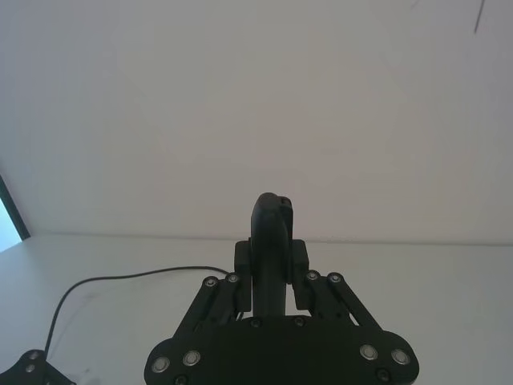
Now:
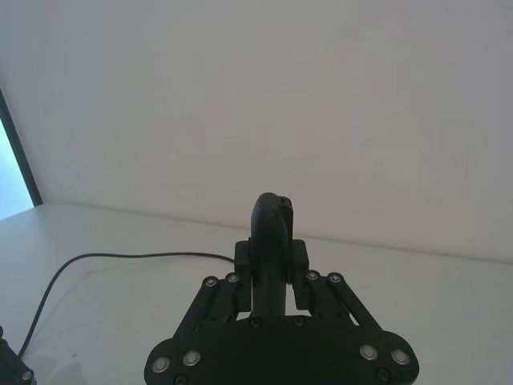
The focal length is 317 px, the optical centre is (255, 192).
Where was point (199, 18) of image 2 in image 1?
[170, 56]
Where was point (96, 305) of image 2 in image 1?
[102, 324]
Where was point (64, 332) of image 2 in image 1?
[77, 351]
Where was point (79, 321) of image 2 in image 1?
[89, 340]
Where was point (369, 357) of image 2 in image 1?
on the gripper
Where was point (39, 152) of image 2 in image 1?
[24, 188]
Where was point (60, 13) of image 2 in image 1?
[37, 58]
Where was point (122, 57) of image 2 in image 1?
[100, 94]
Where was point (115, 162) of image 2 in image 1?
[101, 190]
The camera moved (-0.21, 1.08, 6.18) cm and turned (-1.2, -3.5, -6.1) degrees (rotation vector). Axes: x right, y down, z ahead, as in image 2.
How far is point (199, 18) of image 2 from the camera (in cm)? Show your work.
Match in image 1: (170, 56)
Lens distortion: small
With the camera's turn undone = (170, 56) rotated by (1.2, 3.5, 6.1) degrees = (205, 43)
Parallax in y = 43 - 18 = 25 px
Pixels from centre = 43 - 192 = -149 px
Depth = (focal length * move down - pixels from centre * move ahead) / parallax = (317 * 1.08 - (-149) * 6.18) / 25 = (342.36 - (-920.82)) / 25 = 1263.18 / 25 = 50.5 cm
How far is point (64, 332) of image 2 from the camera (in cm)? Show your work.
Match in image 1: (77, 351)
Lens distortion: small
With the camera's turn undone = (77, 351) rotated by (1.2, 3.5, 6.1) degrees = (88, 320)
Parallax in x = 88 - 64 = 24 px
Pixels from centre = 88 - 255 = -167 px
Depth = (focal length * move right - pixels from centre * move ahead) / parallax = (317 * (-0.21) - (-167) * 6.18) / 24 = (-66.57 - (-1032.06)) / 24 = 965.49 / 24 = 40.2 cm
